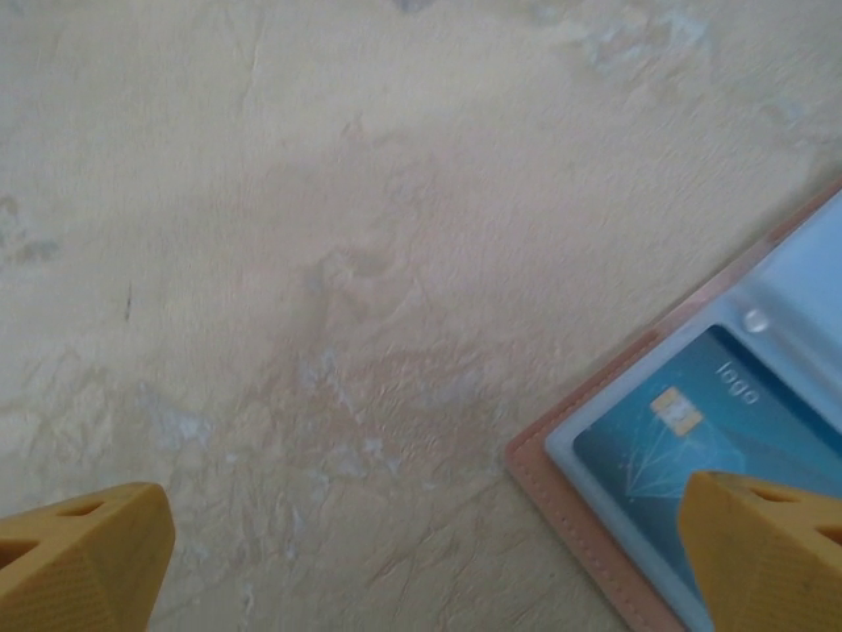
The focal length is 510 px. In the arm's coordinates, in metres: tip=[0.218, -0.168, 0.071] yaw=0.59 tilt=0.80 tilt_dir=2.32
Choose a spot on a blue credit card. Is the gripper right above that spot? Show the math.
Blue credit card: pixel (712, 411)
Going straight down, the gripper lands at: (451, 497)
Gap right in the image ≈ 0.069 m
Gap up in the image ≈ 0.021 m
Image right, in the arm's axes = (cos(yaw), sin(yaw)) = (cos(0.59), sin(0.59)) = (0.831, 0.556)
Image up, in the arm's axes = (-sin(yaw), cos(yaw)) = (-0.556, 0.831)
Move = gap right · image right + gap up · image up = 0.069 · (0.831, 0.556) + 0.021 · (-0.556, 0.831) = (0.046, 0.056) m
Target = tip + move = (0.218, -0.168) + (0.046, 0.056) = (0.264, -0.112) m
Distance to move = √(0.046² + 0.056²) = 0.072 m
Lined up (within 0.02 m)? 0.072 ≥ 0.02, so no
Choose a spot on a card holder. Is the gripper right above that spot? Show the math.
Card holder: pixel (758, 325)
Going straight down, the gripper lands at: (451, 497)
Gap right in the image ≈ 0.085 m
Gap up in the image ≈ 0.044 m
Image right, in the arm's axes = (cos(yaw), sin(yaw)) = (cos(0.59), sin(0.59)) = (0.831, 0.556)
Image up, in the arm's axes = (-sin(yaw), cos(yaw)) = (-0.556, 0.831)
Move = gap right · image right + gap up · image up = 0.085 · (0.831, 0.556) + 0.044 · (-0.556, 0.831) = (0.046, 0.084) m
Target = tip + move = (0.218, -0.168) + (0.046, 0.084) = (0.264, -0.084) m
Distance to move = √(0.046² + 0.084²) = 0.096 m
Lined up (within 0.02 m)? 0.096 ≥ 0.02, so no
